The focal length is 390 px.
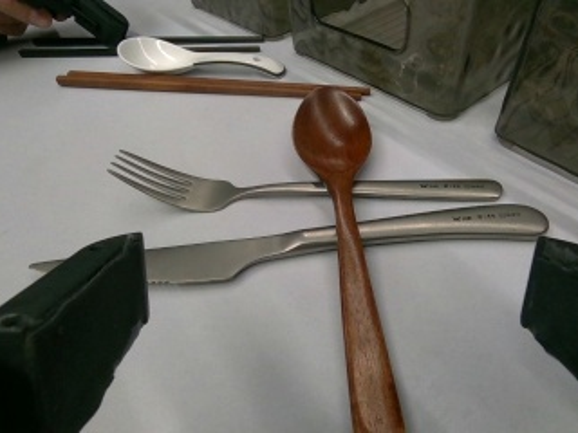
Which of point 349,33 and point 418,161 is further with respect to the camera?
point 349,33

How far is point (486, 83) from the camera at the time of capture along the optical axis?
0.737 feet

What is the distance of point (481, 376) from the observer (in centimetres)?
12.9

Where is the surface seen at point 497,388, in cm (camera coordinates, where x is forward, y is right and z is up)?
(12.6, 6.8, -5.6)

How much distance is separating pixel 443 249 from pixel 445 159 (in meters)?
0.060

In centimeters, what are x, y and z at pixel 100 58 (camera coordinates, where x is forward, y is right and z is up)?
(35.2, -16.9, 14.2)

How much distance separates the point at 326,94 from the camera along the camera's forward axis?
0.699ft

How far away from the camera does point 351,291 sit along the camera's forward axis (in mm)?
151

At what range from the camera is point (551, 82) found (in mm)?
169

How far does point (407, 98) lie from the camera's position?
235mm

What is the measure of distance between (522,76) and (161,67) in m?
0.242

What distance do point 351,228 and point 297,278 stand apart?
0.103 ft

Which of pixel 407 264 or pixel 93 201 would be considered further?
pixel 93 201

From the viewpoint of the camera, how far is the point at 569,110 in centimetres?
16.9

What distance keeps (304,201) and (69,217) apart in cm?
12.8

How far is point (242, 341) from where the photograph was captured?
0.150 m

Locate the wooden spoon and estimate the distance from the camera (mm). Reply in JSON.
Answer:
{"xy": [345, 224], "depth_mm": 169}

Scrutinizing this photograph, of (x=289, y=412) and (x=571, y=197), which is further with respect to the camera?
(x=571, y=197)
